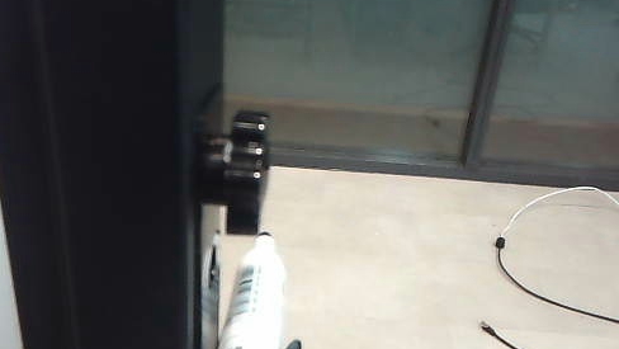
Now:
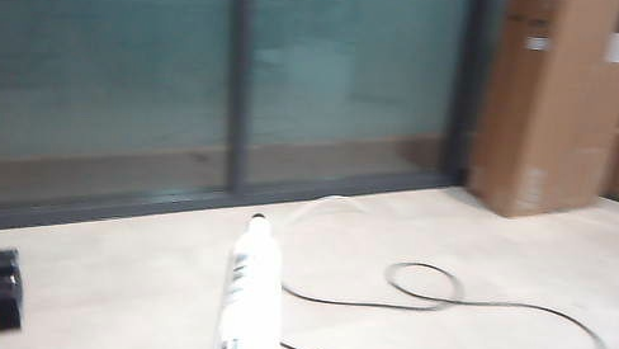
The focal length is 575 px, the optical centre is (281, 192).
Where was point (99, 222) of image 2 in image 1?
[323, 176]
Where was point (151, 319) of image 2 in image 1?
[360, 280]
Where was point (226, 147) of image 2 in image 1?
[465, 116]
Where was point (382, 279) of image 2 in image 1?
out of view
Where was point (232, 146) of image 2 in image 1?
[472, 116]
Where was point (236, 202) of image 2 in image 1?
[468, 175]
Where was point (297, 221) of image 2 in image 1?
[534, 208]
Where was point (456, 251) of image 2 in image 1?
out of view
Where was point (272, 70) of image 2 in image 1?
[534, 34]
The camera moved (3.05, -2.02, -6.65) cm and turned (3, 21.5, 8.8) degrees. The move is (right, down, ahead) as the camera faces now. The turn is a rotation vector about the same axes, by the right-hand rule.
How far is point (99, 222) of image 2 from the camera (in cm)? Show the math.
In image 1: (323, 176)
Lens distortion: small
With the camera's turn undone = (323, 176) rotated by (-3, -21.5, -8.8) degrees = (102, 217)
Disparity in y = 217 − 222 = -5 px, too small to triangulate
Depth ≈ 224.6 cm
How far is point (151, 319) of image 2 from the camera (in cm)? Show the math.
In image 1: (360, 280)
Lens distortion: small
With the camera's turn undone = (360, 280) rotated by (-3, -21.5, -8.8) degrees = (157, 316)
Disparity in x = 157 − 151 = 6 px, too small to triangulate
Depth ≈ 167.1 cm
